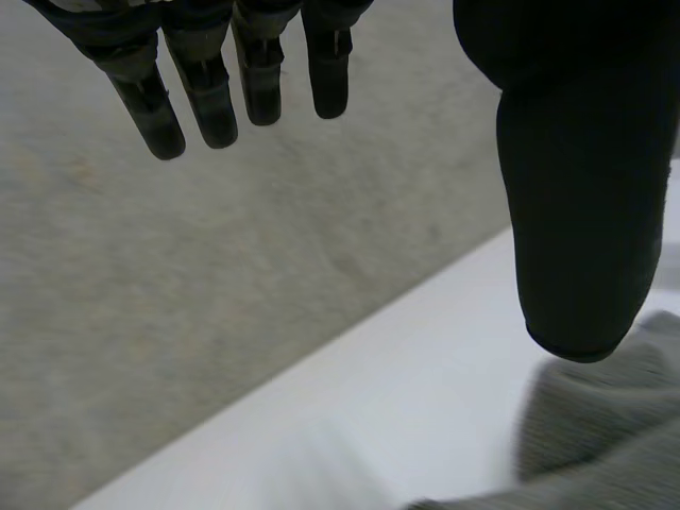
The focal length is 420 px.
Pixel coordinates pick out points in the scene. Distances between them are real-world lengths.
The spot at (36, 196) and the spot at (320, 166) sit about 39.9 cm from each other.
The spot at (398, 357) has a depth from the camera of 59.4 cm.
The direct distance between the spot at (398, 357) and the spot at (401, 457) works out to 17.0 cm.
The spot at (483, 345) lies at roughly 54.1 cm from the camera.
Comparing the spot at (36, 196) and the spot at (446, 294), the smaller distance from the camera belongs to the spot at (36, 196).
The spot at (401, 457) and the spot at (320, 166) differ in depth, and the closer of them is the spot at (401, 457).
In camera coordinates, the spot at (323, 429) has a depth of 52.5 cm.
